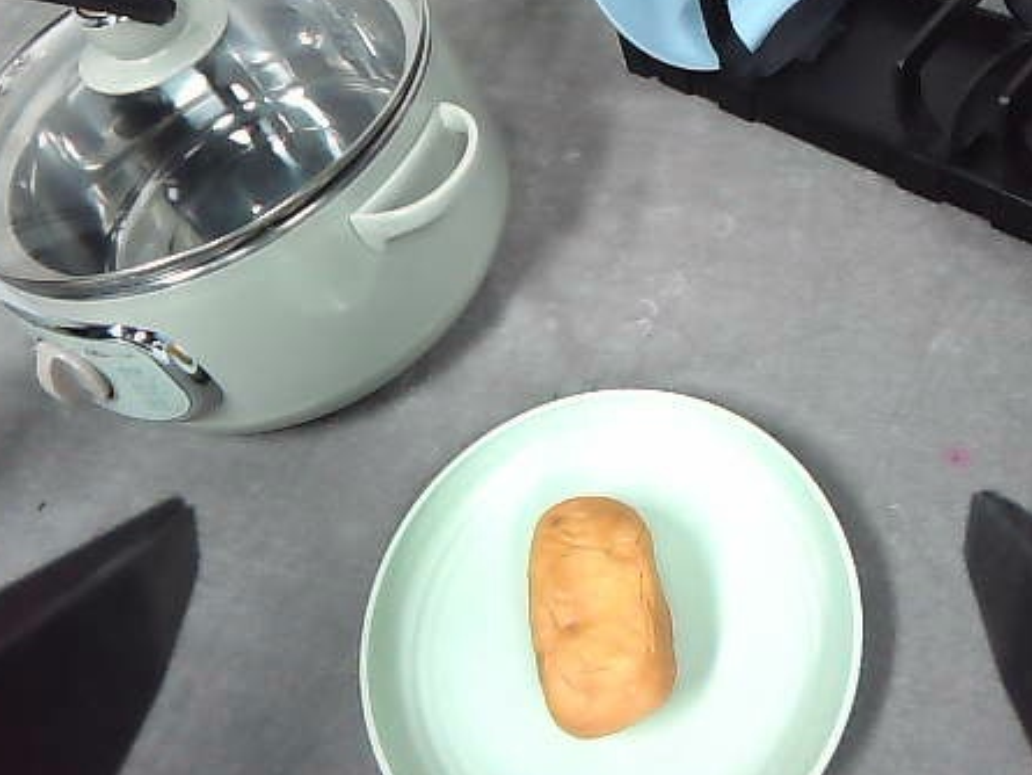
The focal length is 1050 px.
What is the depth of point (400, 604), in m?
0.44
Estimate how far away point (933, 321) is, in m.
0.48
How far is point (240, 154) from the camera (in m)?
0.59
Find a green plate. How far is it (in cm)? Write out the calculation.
Location: (476, 757)
Endpoints: (367, 613), (861, 613)
Span in pixels = 861 - 367 = 494 px
Real span: about 19.9 cm
Distance = focal length * real span / span in pixels = 1050 * 19.9 / 494 = 42.3 cm
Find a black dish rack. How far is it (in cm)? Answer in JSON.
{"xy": [1012, 119], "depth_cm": 46.2}
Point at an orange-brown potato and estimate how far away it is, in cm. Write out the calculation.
Location: (599, 611)
Endpoints: (577, 497), (620, 730)
Span in pixels = sqrt((620 - 577)^2 + (730 - 497)^2) = 237 px
Real span: about 8.7 cm
Distance = focal length * real span / span in pixels = 1050 * 8.7 / 237 = 38.5 cm
